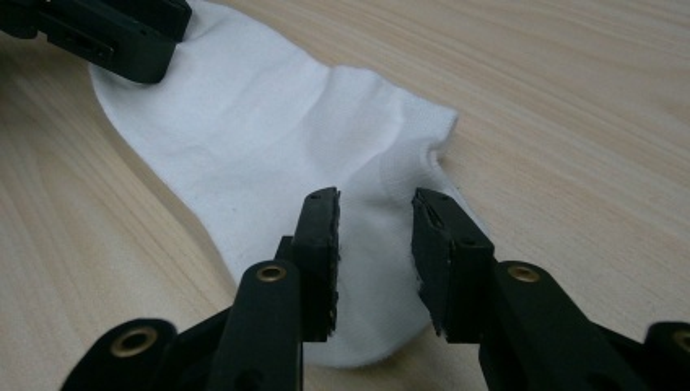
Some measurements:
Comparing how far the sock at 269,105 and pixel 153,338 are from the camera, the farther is the sock at 269,105.
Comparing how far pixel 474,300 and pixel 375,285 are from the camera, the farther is pixel 375,285.
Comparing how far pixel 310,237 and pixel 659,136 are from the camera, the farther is pixel 659,136.
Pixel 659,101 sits 0.135 meters from the camera.
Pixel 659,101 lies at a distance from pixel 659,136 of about 0.017 meters.
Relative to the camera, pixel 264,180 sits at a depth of 0.117 meters.
